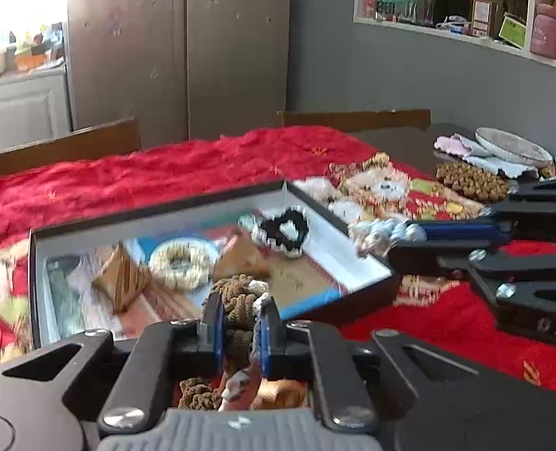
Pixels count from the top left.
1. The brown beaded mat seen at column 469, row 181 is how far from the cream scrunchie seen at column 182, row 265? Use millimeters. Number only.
551
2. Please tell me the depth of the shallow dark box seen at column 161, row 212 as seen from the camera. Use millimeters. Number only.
431
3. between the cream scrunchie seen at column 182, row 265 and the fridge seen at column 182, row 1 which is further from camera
fridge
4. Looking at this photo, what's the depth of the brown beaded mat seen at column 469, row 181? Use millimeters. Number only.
666
